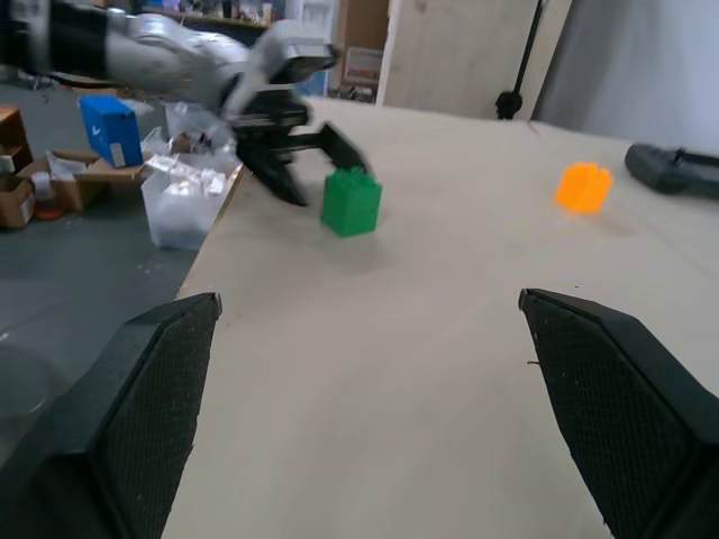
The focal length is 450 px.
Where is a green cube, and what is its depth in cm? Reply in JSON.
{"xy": [353, 193], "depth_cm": 32.4}
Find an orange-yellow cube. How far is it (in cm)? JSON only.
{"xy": [585, 185], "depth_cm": 44.2}
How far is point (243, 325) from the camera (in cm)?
24.4
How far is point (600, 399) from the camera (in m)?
0.073
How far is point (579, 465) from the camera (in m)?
0.080
